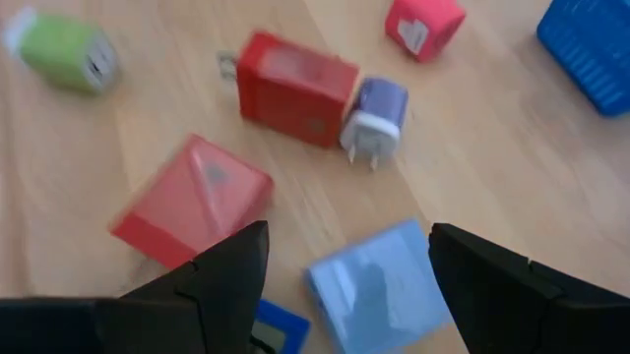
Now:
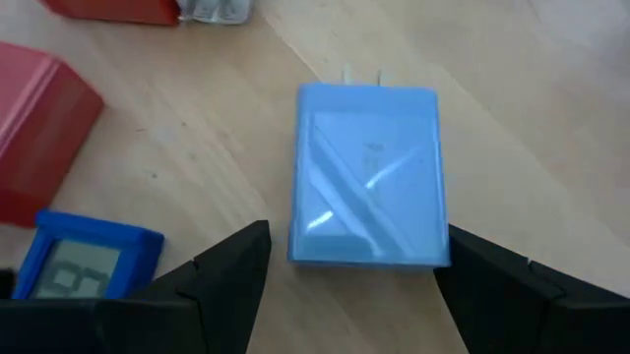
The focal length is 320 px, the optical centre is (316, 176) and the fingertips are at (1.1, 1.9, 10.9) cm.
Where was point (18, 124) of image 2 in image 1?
[238, 223]
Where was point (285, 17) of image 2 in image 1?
[410, 163]
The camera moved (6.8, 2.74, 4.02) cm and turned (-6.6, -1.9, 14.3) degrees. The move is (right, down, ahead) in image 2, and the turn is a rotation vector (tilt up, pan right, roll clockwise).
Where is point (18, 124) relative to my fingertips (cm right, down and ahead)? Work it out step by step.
In image 1: (238, 223)
Lens distortion: small
Corrected for the turn = (238, 223) rotated by (6.6, 1.9, -14.3) degrees = (259, 202)
Parallax in x = 259 − 18 = 241 px
Pixels from centre = 259 − 316 = -57 px
Depth = (focal length × move right − pixels from centre × move ahead) ÷ parallax = (320 × 6.8 − (-57) × 4.02) ÷ 241 = (2176 − (-229.14)) ÷ 241 = 2405.14 ÷ 241 = 10.0 cm
Right of the camera = (x − centre x) × depth ÷ focal length = (18 − 316) × 10.0 ÷ 320 = -9.3 cm
Down from the camera = (y − centre y) × depth ÷ focal length = (124 − 176) × 10.0 ÷ 320 = -1.6 cm
Offset = (right, down, depth) − fingertips = (-9.3, -1.6, 10.0) − (1.1, 1.9, 10.9) = (-10.4, -3.5, -0.9) cm
Between the fingers? no
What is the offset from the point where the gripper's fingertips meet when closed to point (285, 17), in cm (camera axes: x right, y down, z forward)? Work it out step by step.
In image 1: (410, 163)
Lens distortion: small
Corrected for the turn = (410, 163) rotated by (6.6, 1.9, -14.3) degrees = (412, 101)
Parallax in x = 412 − 285 = 127 px
Pixels from centre = 412 − 316 = 96 px
Depth = (focal length × move right − pixels from centre × move ahead) ÷ parallax = (320 × 6.8 − 96 × 4.02) ÷ 127 = (2176 − 385.92) ÷ 127 = 1790.08 ÷ 127 = 14.1 cm
Right of the camera = (x − centre x) × depth ÷ focal length = (285 − 316) × 14.1 ÷ 320 = -1.4 cm
Down from the camera = (y − centre y) × depth ÷ focal length = (17 − 176) × 14.1 ÷ 320 = -7.0 cm
Offset = (right, down, depth) − fingertips = (-1.4, -7.0, 14.1) − (1.1, 1.9, 10.9) = (-2.5, -8.9, 3.2) cm
Between the fingers? no
